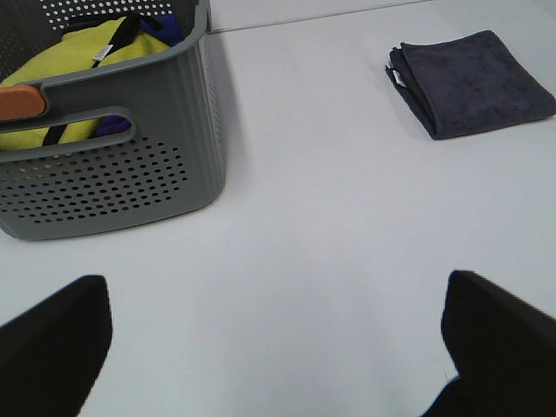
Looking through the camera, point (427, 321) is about 37.3 centimeters away.
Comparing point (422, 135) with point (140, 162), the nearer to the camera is point (140, 162).
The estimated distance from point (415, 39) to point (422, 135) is 20.4 centimeters.
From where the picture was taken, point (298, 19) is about 68.9 centimeters away.
